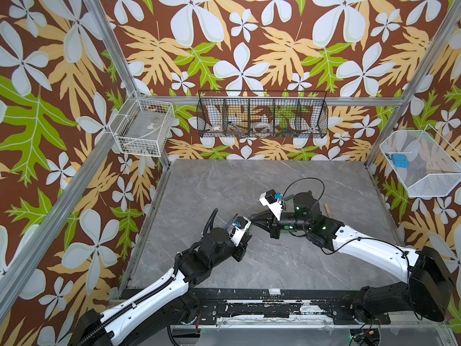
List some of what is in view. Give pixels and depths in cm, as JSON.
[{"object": "black wire basket", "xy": [234, 113], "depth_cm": 101.5}, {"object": "black base rail", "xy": [251, 306], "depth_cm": 77.0}, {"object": "blue object in basket", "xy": [400, 160], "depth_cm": 87.4}]
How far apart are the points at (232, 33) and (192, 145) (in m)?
0.591
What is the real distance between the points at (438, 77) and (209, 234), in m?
0.986
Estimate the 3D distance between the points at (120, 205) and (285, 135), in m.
0.750
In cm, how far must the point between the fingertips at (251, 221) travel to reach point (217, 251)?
16.3
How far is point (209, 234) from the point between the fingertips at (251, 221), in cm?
16.9
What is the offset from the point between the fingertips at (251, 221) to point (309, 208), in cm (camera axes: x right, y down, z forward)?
16.2, -6.1, -13.9
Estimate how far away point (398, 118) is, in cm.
100.1
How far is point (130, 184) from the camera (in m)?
0.926
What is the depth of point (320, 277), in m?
0.837
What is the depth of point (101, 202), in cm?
74.6
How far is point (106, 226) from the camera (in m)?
0.763
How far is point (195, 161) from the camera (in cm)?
126.1
